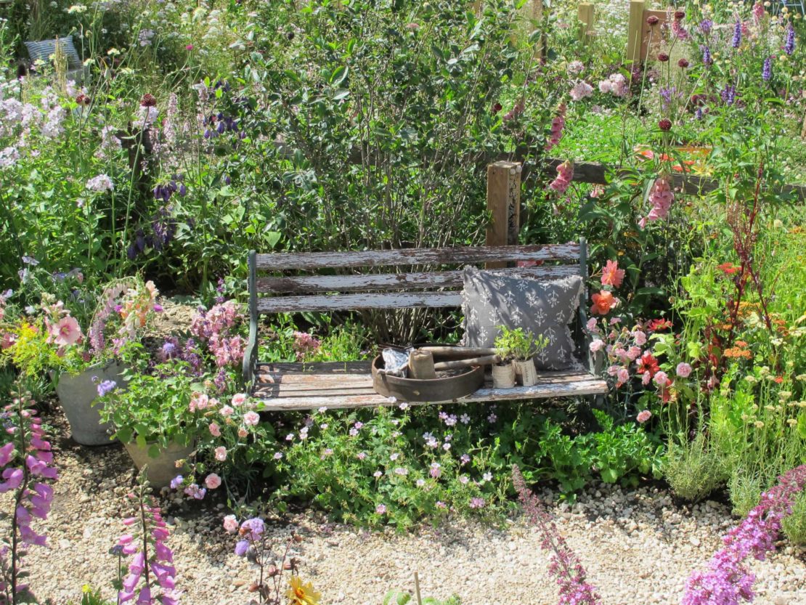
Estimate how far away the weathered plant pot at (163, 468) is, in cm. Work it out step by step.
Endpoints: (125, 448), (194, 449)
Real size ≈ 29.3 cm
Size in the image = sqrt((194 - 125)^2 + (449 - 448)^2) = 69 px
Focal length ≈ 880 px
Distance = focal length * real size / size in the image = 880 * 29.3 / 69 = 373.7 cm
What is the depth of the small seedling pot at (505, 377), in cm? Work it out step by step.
Endpoints: (503, 363), (503, 389)
Real size ≈ 11.1 cm
Size in the image = 389 - 363 = 26 px
Distance = focal length * real size / size in the image = 880 * 11.1 / 26 = 375.7 cm
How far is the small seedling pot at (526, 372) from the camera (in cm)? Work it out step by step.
Endpoints: (528, 359), (528, 386)
Real size ≈ 12.3 cm
Size in the image = 386 - 359 = 27 px
Distance = focal length * real size / size in the image = 880 * 12.3 / 27 = 400.9 cm
